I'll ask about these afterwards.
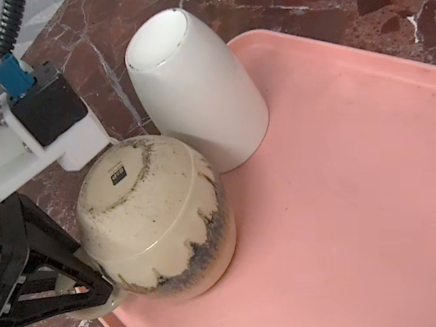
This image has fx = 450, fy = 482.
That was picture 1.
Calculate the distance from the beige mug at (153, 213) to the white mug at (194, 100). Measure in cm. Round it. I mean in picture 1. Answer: 9 cm
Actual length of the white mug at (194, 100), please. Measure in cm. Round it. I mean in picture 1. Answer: 12 cm
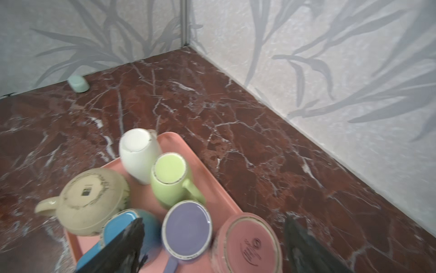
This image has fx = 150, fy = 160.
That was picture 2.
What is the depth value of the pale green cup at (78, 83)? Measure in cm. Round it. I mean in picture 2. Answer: 45 cm
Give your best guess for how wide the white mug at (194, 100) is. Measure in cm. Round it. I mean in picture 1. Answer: 7 cm
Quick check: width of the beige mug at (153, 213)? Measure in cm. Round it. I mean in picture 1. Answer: 10 cm
